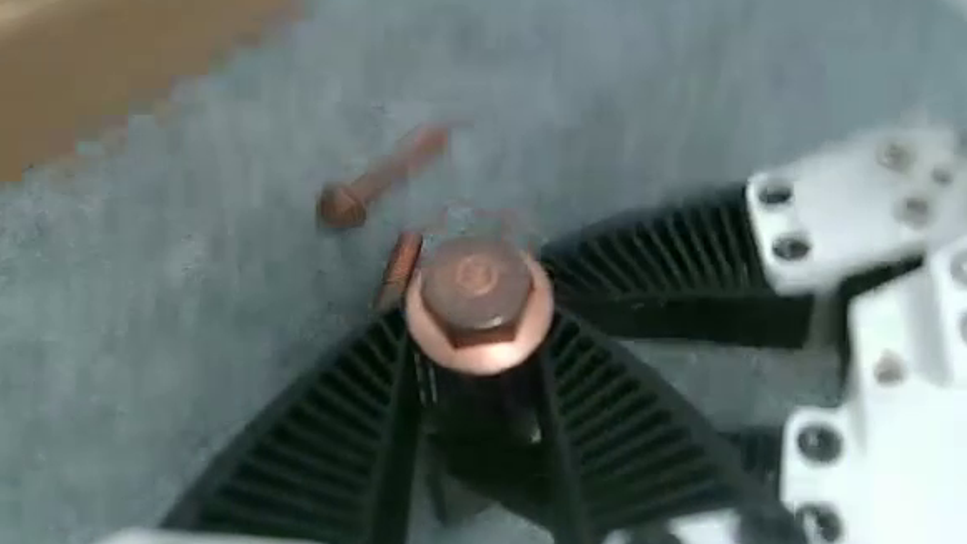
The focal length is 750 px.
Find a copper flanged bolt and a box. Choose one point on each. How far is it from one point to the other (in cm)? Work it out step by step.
Copper flanged bolt: at (481, 296), depth ≈ 11.2 cm
Box: at (85, 39), depth ≈ 25.4 cm
Difference across the image ≈ 15.6 cm
Depth difference = 25.4 - 11.2 = 14.2 cm
Total distance = √(difference across the image² + depth difference²) = √(15.6² + 14.2²) = 21.1 cm
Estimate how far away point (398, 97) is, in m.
0.346
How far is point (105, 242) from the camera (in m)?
0.262
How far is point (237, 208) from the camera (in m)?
0.285
